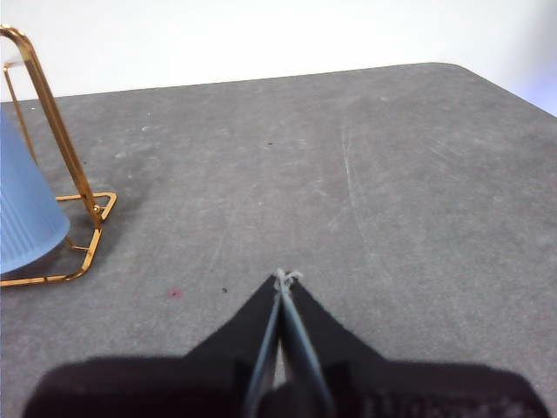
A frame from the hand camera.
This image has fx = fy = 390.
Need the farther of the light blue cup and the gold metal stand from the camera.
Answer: gold metal stand
